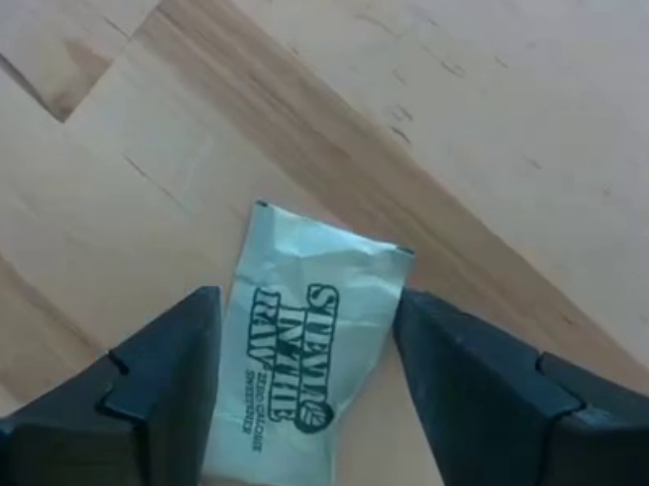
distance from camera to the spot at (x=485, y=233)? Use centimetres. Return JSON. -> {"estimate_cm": 11}
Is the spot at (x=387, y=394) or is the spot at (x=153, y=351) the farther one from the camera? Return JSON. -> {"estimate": "spot at (x=387, y=394)"}
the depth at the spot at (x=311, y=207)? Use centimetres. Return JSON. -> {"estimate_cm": 11}
